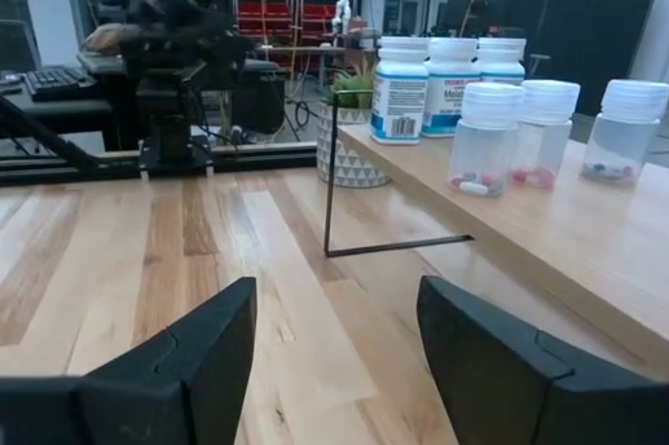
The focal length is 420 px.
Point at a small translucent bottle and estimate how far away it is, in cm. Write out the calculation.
Pixel: (551, 96)
Edge pixels: (538, 187), (551, 80)
Apparent span = √((551 − 538)² + (187 − 80)²) = 108 px
True span ≈ 6.5 cm
Distance = focal length × true span / apparent span = 420 × 6.5 / 108 = 25.3 cm
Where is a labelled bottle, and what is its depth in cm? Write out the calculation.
Pixel: (400, 96)
Edge pixels: (395, 143), (404, 49)
Apparent span = √((404 − 395)² + (143 − 49)²) = 94 px
True span ≈ 7.4 cm
Distance = focal length × true span / apparent span = 420 × 7.4 / 94 = 33.1 cm
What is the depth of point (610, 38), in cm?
307.2
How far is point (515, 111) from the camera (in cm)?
23.4
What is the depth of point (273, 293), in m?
0.410
